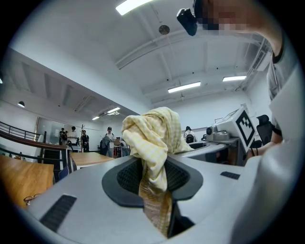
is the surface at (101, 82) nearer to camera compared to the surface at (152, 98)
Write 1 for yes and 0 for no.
1
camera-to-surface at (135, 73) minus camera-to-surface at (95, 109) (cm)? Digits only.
-190
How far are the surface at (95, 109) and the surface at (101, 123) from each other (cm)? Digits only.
180
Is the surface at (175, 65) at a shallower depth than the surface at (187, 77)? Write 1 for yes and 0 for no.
1
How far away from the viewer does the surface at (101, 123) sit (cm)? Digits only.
540
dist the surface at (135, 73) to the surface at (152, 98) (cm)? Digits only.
147
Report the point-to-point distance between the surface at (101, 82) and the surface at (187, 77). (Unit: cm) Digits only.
269
